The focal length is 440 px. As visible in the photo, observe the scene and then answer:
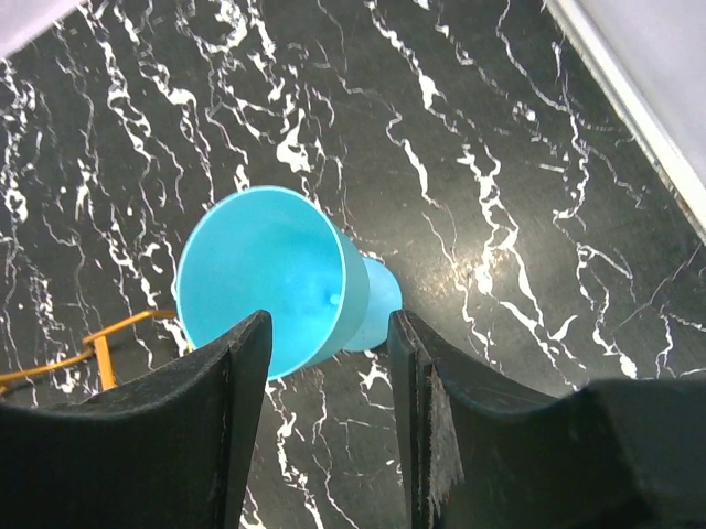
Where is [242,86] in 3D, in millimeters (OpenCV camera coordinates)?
(-104, -169, 400)

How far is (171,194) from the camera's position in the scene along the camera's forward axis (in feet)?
1.329

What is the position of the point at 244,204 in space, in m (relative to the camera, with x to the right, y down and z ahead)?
(-0.052, -0.031, 0.208)

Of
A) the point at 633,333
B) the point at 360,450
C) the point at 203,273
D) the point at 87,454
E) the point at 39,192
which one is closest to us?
the point at 87,454

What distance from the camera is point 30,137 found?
464mm

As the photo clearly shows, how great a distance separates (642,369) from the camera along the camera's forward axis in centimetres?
28.7

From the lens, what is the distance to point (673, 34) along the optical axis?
28.9 centimetres

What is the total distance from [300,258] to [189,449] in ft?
0.670

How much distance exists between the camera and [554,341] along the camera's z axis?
0.997 feet

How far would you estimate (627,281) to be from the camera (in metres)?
0.297

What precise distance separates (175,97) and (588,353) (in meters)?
0.422

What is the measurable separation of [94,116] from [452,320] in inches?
16.22

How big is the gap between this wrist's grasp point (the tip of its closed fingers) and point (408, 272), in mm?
195

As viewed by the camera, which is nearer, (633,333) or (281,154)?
(633,333)

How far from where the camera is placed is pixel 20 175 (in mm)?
460

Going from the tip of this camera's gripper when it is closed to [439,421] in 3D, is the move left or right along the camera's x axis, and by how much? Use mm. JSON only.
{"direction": "right", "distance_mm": 23}

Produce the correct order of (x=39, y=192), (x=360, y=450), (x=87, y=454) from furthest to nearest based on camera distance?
(x=39, y=192) → (x=360, y=450) → (x=87, y=454)

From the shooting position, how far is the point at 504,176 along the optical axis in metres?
0.328

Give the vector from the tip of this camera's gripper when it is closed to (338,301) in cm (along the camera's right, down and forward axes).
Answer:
(-0.3, 0.6, 14.8)

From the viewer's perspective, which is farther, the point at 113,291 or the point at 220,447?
the point at 113,291

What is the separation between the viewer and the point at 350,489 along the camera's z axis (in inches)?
12.85

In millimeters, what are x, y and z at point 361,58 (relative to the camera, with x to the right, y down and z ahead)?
(6, -181, 372)

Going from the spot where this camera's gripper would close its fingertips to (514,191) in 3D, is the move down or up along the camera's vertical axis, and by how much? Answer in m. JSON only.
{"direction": "up", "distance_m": 0.075}

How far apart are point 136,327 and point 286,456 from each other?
0.182 meters

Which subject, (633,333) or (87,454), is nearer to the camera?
(87,454)

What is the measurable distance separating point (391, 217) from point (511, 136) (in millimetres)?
110

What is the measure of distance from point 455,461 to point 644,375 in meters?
0.286
